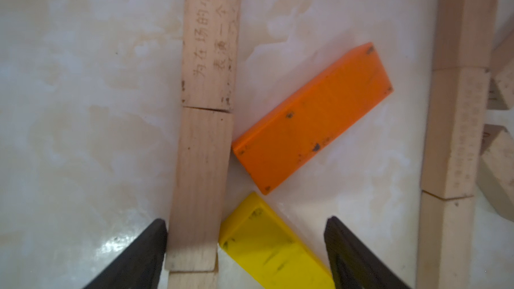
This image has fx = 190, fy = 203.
Should I advise someone starting from the yellow painted block at (257, 239) to search to the left in the image for the orange block at (337, 97)? Answer: no
To help someone find the orange block at (337, 97), should I tell them to look right of the yellow painted block at (257, 239) in the image? Answer: yes
If you scatter-plot the objects' pixel coordinates on matplotlib's default y-up axes without inverting them, which of the orange block at (337, 97) or the yellow painted block at (257, 239) is plotted lower? Answer: the orange block
